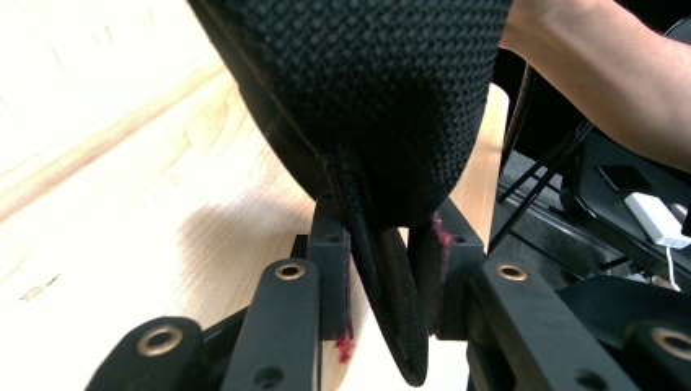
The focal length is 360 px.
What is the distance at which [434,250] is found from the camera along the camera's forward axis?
83mm

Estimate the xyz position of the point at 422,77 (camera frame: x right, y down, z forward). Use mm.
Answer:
(13, -20, 59)

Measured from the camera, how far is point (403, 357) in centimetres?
8.7

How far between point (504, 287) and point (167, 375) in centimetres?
5.7

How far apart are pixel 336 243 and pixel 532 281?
0.130 ft

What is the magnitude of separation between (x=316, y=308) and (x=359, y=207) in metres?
0.03

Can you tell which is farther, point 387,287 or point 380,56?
point 387,287

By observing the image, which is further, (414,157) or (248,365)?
(414,157)

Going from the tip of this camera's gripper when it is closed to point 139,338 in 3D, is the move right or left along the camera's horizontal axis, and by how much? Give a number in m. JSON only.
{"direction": "left", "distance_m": 0.042}

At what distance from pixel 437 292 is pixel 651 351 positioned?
0.04 m

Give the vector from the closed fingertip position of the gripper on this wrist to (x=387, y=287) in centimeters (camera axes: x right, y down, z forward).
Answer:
(0.0, 1.5, -2.9)

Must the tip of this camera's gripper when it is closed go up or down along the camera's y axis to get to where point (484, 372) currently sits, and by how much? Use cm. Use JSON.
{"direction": "down", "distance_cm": 2.6}

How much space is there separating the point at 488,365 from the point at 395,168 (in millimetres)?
43

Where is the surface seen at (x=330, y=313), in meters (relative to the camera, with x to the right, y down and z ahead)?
(-0.004, 0.027, 0.080)

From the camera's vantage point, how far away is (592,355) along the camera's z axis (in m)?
0.05

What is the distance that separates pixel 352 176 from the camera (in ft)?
0.24

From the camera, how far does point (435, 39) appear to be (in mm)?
57

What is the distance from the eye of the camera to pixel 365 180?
77 millimetres

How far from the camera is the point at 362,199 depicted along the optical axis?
3.09 inches

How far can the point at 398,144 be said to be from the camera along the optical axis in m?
0.07

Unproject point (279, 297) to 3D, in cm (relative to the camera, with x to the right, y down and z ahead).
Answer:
(-1.2, 1.8, 6.4)

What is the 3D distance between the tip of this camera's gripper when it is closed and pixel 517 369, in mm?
64

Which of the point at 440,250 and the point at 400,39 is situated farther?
the point at 440,250

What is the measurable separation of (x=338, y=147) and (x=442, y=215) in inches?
1.46

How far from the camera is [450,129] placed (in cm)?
6.8
